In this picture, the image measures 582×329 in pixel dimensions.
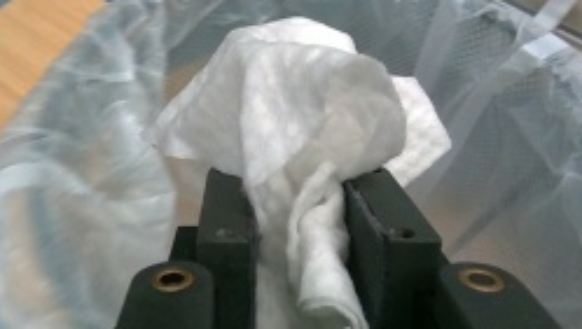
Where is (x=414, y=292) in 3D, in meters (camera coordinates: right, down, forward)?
(0.018, 0.019, 0.076)

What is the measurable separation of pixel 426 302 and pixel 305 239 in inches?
0.82

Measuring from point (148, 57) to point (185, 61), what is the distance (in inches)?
1.55

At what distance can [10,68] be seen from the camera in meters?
0.544

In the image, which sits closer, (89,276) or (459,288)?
(459,288)

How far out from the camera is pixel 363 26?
28.1 centimetres

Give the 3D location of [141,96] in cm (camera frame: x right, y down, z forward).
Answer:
(-6.8, -3.1, 22.8)

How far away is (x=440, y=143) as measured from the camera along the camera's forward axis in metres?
0.111

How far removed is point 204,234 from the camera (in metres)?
0.076

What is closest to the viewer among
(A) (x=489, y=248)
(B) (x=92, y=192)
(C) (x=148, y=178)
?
(B) (x=92, y=192)

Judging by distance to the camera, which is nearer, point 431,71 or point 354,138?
point 354,138

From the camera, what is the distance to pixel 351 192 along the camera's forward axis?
88mm

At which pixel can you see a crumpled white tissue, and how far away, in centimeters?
(298, 113), 9.3 centimeters

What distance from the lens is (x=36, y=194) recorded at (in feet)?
0.560

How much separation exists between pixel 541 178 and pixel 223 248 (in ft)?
0.684

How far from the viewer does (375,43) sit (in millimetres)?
286

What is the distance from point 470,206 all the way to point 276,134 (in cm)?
24.1

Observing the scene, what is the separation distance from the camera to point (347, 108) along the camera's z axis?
9.0 centimetres
